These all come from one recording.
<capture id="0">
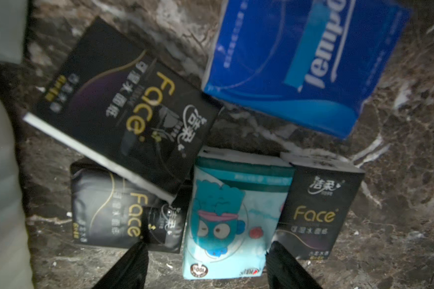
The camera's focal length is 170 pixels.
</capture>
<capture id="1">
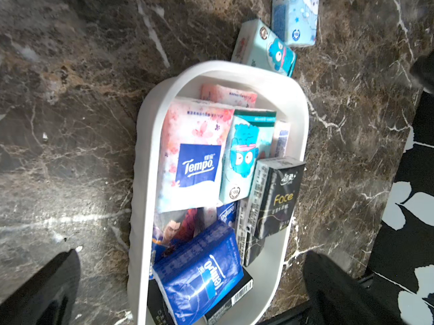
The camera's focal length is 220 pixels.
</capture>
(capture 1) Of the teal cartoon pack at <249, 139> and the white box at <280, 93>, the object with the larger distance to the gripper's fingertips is the white box.
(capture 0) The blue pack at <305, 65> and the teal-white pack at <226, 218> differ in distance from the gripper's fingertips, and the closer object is the teal-white pack.
